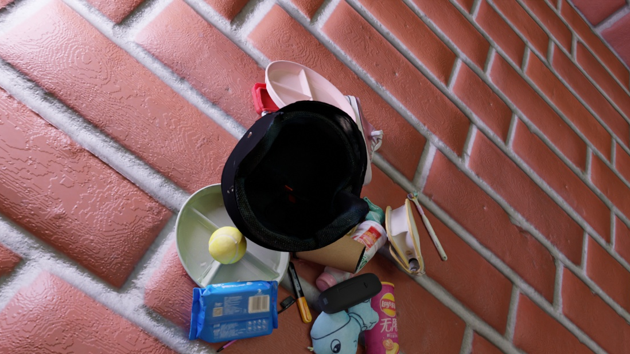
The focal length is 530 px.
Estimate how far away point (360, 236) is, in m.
1.067
